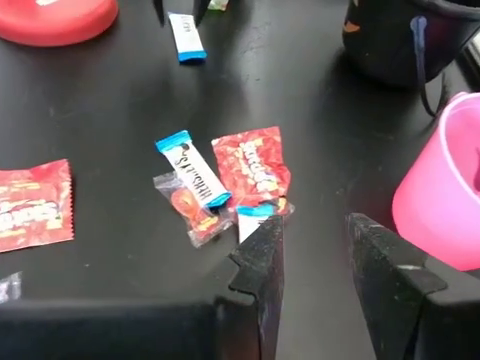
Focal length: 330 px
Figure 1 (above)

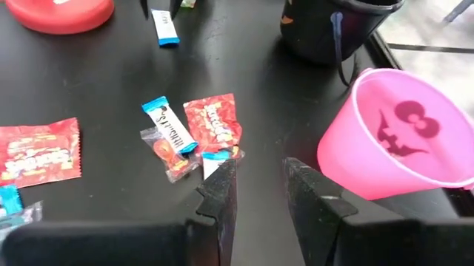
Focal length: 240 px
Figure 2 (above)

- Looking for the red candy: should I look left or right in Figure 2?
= left
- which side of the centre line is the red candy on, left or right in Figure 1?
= left
